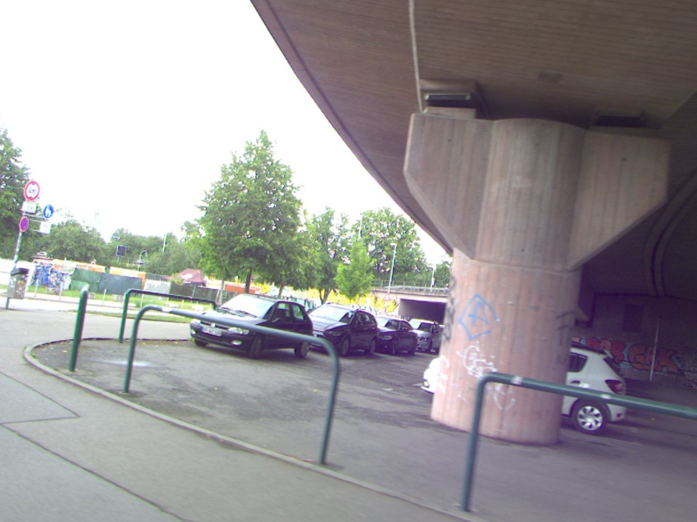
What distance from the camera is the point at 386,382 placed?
1416 centimetres

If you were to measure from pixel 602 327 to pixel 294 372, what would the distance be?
34.3 m

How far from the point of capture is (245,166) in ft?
96.1

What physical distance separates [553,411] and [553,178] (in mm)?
3244

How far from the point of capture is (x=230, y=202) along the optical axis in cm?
2948

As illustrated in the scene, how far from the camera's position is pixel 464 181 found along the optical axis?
29.2 ft

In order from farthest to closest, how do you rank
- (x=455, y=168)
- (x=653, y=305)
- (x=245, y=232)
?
(x=653, y=305)
(x=245, y=232)
(x=455, y=168)

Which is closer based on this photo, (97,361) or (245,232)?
(97,361)

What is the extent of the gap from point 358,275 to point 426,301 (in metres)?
34.1

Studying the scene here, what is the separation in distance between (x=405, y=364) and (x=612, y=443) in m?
9.31

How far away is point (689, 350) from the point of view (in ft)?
126

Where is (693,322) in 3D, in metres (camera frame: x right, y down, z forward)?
(22.87, 3.94, 38.46)

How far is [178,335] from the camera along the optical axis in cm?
1541

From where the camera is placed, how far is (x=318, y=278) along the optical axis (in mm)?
63603

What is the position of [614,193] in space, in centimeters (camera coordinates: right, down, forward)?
(385, -94, 852)

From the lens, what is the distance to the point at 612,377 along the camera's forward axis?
10.8m

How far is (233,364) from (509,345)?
18.0ft

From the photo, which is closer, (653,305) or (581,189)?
(581,189)

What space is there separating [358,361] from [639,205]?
10392 millimetres

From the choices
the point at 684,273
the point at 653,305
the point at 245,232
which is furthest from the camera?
the point at 653,305

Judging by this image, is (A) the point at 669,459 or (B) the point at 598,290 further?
(B) the point at 598,290

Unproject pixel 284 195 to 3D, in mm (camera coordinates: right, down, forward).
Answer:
(-3105, -3070, 29670)

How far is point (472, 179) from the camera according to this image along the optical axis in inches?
350
